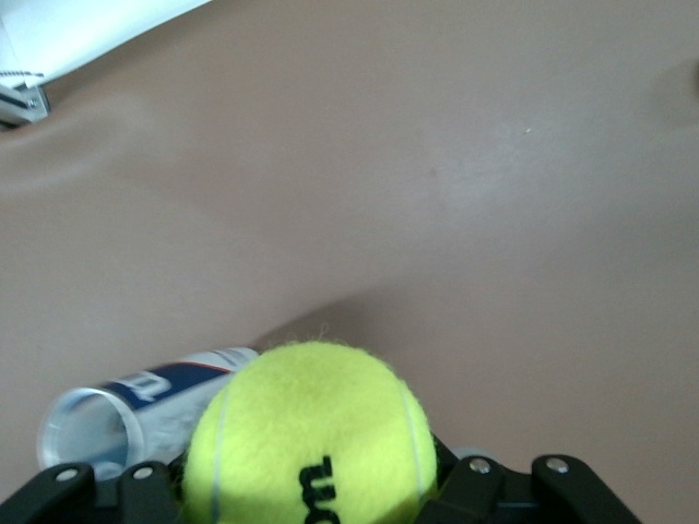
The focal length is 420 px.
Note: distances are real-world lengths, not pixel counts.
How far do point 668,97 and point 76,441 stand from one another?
61.9 centimetres

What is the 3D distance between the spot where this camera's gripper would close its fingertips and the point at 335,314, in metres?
0.332

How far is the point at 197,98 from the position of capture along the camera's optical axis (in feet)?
1.635

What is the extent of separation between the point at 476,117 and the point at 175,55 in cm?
36.1

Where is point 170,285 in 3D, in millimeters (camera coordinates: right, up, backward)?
(-220, -26, -511)

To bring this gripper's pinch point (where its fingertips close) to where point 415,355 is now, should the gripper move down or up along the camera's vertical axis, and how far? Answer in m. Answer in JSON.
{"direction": "down", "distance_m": 0.046}

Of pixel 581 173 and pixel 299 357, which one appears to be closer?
pixel 299 357

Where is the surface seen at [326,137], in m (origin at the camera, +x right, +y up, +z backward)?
(-0.030, 0.146, -0.487)

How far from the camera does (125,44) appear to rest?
1.651ft

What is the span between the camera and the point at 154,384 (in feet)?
0.950

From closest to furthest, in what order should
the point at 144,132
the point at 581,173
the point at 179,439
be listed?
the point at 179,439 → the point at 581,173 → the point at 144,132

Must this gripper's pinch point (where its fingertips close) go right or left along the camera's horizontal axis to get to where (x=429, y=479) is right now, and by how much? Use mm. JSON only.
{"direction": "right", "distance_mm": 30}

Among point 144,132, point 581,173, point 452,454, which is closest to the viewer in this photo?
point 452,454

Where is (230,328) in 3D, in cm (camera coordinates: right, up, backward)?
(-14.5, -7.7, -50.7)

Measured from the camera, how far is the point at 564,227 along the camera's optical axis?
46.9 centimetres

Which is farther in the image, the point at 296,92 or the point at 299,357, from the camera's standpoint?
the point at 296,92

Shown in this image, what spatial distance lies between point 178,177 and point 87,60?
0.181 meters

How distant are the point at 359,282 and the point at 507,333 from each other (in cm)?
17.8

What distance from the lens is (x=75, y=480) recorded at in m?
0.104

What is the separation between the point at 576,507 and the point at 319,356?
0.072 metres

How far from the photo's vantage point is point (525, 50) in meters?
0.464

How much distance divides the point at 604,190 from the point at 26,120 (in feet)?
2.236

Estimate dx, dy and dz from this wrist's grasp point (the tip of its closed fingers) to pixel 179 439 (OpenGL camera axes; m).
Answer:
(-0.101, -0.054, -0.108)

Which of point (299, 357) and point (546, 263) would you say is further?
point (546, 263)

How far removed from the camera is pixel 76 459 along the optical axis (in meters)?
0.248

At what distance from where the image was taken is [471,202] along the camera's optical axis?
18.75 inches

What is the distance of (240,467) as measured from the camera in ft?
0.313
